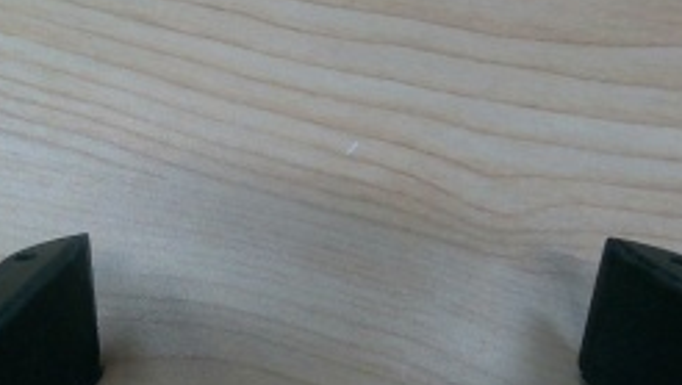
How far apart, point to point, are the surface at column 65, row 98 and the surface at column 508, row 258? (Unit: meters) 0.095
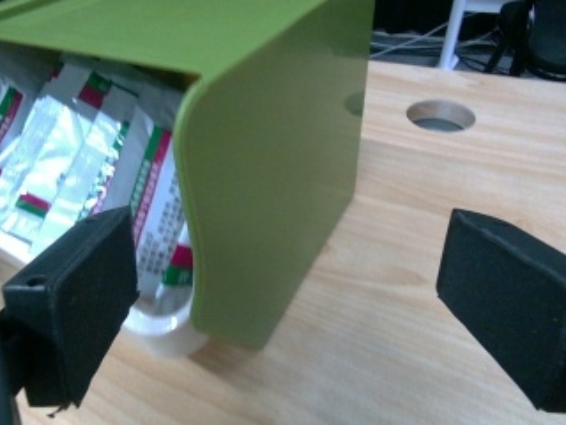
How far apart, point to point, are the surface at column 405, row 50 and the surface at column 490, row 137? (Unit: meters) 1.815
